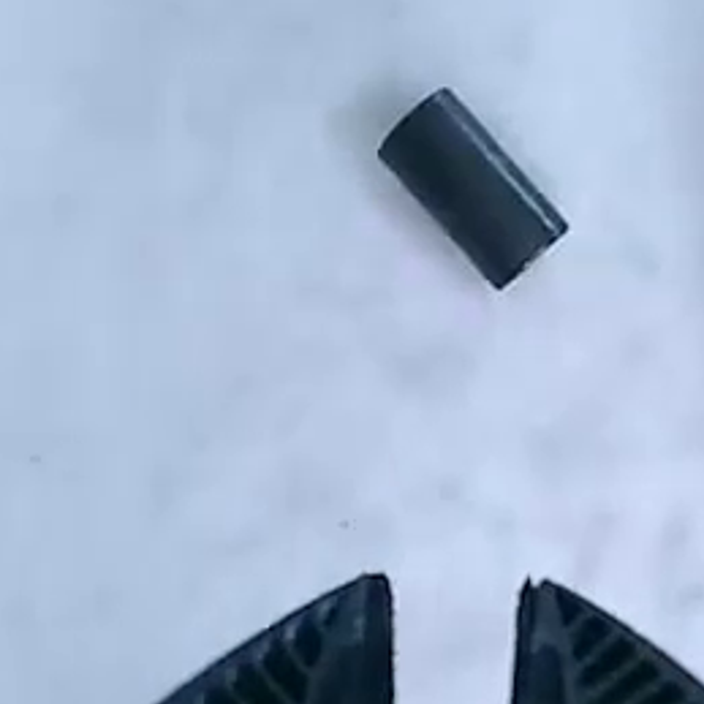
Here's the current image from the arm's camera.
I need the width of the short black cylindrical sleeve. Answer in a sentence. The span of the short black cylindrical sleeve from edge to edge is 1.7 centimetres.
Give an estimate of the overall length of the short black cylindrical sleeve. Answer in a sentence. The maximum extent of the short black cylindrical sleeve is roughly 3.4 centimetres.
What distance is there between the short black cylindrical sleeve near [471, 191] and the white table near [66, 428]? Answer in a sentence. The direct distance between the short black cylindrical sleeve and the white table works out to 8.8 centimetres.
